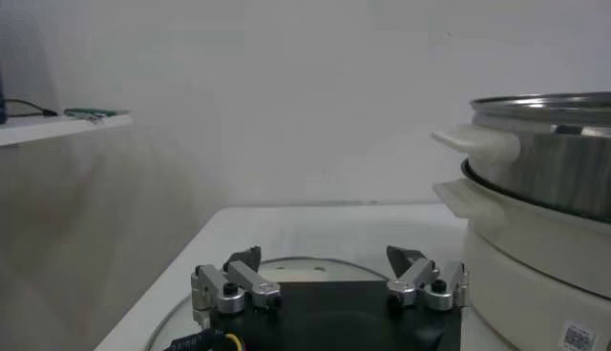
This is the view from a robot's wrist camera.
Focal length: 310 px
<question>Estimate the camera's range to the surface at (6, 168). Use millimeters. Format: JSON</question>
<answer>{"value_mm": 697}</answer>
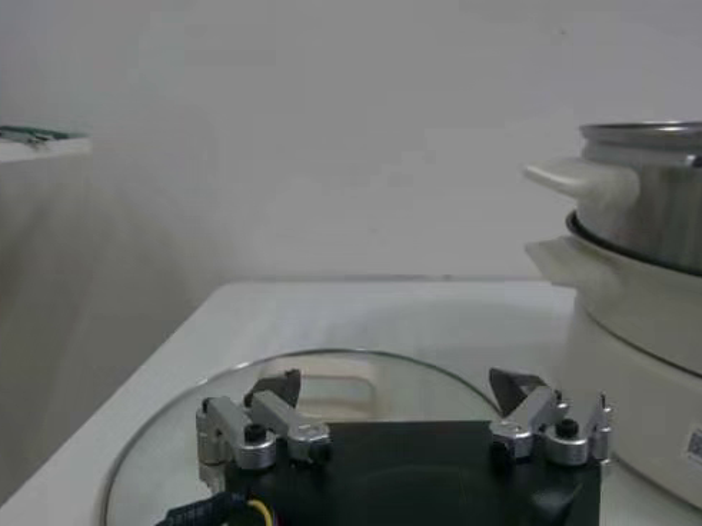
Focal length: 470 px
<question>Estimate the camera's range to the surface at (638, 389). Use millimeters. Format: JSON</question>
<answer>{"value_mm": 278}</answer>
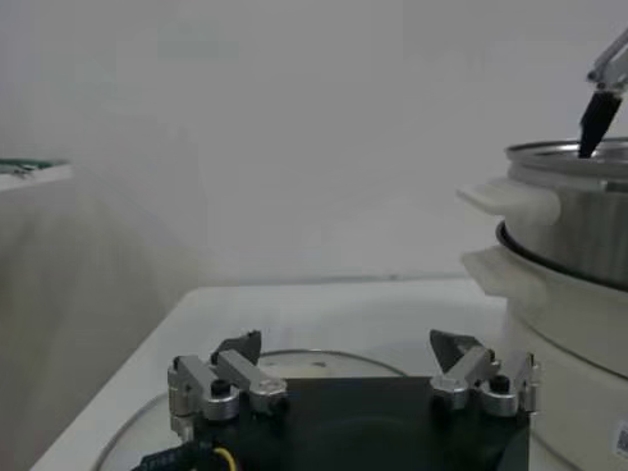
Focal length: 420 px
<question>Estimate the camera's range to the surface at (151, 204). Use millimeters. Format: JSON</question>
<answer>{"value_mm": 670}</answer>
